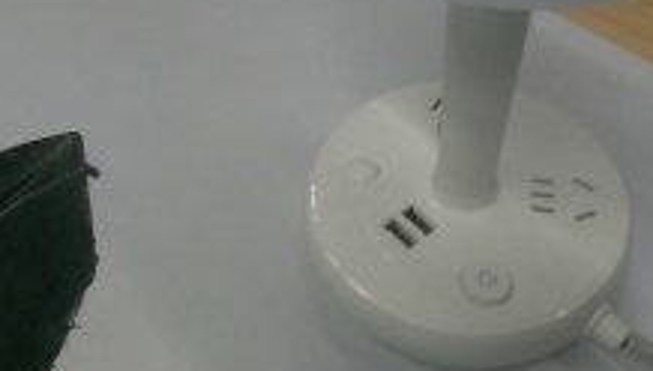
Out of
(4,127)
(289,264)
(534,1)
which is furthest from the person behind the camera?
(4,127)

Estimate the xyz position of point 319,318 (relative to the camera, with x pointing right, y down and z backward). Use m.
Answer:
(-0.003, 0.048, -0.244)

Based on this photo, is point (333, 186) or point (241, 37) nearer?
point (333, 186)

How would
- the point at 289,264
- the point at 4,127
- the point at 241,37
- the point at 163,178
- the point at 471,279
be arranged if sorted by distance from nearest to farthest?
the point at 471,279 < the point at 289,264 < the point at 163,178 < the point at 4,127 < the point at 241,37

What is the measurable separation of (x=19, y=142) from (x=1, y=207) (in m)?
0.266

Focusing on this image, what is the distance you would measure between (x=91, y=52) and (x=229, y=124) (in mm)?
98

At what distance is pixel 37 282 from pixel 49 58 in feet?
0.996

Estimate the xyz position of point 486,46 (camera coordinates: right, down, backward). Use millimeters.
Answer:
(44, -38, -174)

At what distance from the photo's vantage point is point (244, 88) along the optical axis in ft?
1.051

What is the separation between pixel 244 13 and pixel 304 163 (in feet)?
0.381

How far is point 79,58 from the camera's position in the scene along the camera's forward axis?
1.123 feet

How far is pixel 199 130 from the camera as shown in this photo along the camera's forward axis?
30.5cm

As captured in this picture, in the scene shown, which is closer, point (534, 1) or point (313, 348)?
point (534, 1)

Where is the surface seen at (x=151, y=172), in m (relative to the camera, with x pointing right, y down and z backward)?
(-0.078, -0.006, -0.291)

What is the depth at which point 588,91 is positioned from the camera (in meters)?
0.303

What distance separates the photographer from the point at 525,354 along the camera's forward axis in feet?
0.690

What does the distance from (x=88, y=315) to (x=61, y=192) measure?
0.613 ft

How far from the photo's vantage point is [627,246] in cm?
22.0

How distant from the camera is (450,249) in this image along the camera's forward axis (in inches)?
8.73

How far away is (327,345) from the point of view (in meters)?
0.237

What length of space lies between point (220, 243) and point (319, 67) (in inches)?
4.30

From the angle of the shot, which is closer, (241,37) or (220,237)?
(220,237)

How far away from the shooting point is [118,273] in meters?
0.262
